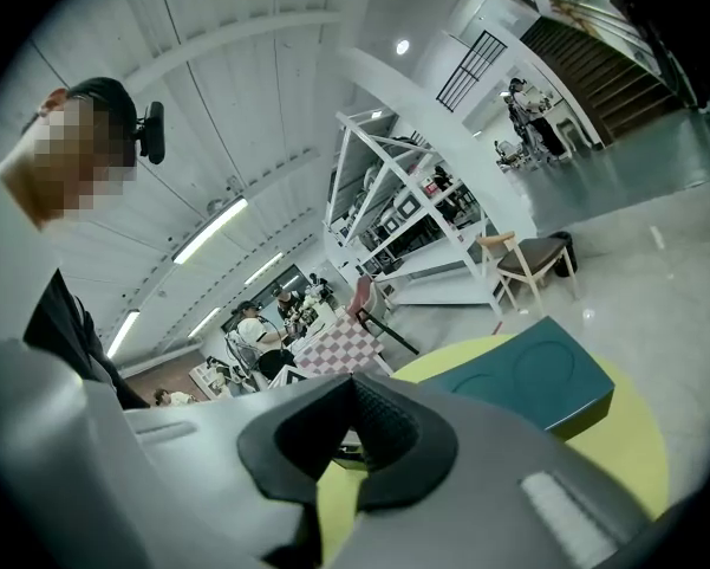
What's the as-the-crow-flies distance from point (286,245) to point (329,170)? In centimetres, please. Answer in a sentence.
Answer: Point (329,170) lies at a distance from point (286,245) of about 227.2 cm.
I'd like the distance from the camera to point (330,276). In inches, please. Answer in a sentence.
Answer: Point (330,276) is at a depth of 176.6 in.
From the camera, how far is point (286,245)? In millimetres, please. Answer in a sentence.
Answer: Point (286,245) appears at a camera distance of 4341 mm.
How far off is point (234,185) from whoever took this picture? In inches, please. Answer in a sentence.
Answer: The distance between the lens and point (234,185) is 74.6 in.
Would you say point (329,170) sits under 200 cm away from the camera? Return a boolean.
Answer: False
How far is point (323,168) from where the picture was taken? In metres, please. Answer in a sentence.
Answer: The distance between the lens and point (323,168) is 2.734 m.
